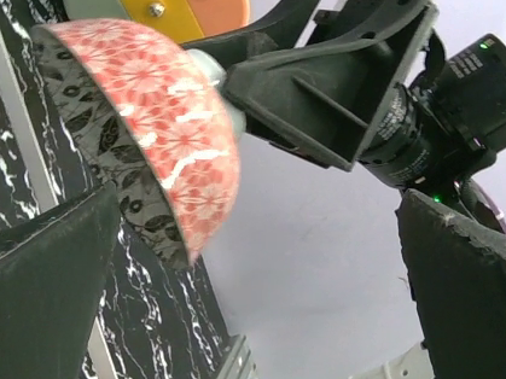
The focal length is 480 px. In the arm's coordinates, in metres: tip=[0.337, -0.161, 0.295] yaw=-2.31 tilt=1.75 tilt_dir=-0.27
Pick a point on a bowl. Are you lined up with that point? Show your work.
Bowl: at (156, 129)
Spot straight below the gripper: (178, 225)
Gap right in the image ≈ -0.030 m
Gap up in the image ≈ 0.009 m
Image right, in the arm's axes = (cos(yaw), sin(yaw)) = (cos(-2.31), sin(-2.31)) = (-0.674, -0.739)
Image up, in the arm's axes = (-sin(yaw), cos(yaw)) = (0.739, -0.674)
Move = gap right · image right + gap up · image up = -0.030 · (-0.674, -0.739) + 0.009 · (0.739, -0.674) = (0.027, 0.016) m
New position = tip + move = (0.337, -0.161) + (0.027, 0.016) = (0.364, -0.145) m
Length of the move = √(0.027² + 0.016²) = 0.031 m
Lined up (within 0.02 m)? 0.031 ≥ 0.02, so no
